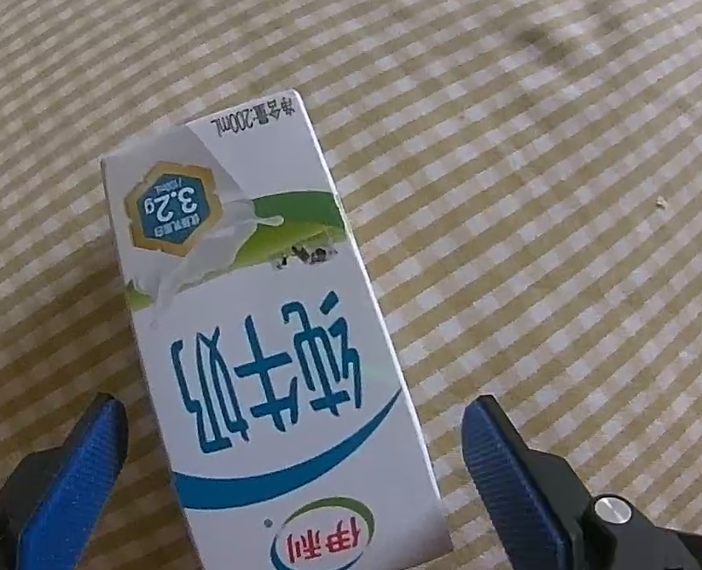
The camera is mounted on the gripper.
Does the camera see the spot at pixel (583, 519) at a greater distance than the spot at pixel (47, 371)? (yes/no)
no
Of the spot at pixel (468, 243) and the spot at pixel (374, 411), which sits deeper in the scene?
spot at pixel (468, 243)
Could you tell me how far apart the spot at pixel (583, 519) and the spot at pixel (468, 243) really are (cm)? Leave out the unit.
9.0
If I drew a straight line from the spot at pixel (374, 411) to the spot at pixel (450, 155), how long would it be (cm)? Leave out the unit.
8.7
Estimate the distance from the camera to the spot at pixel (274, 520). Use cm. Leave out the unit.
9.6
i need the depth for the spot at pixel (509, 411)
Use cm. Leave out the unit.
13.7
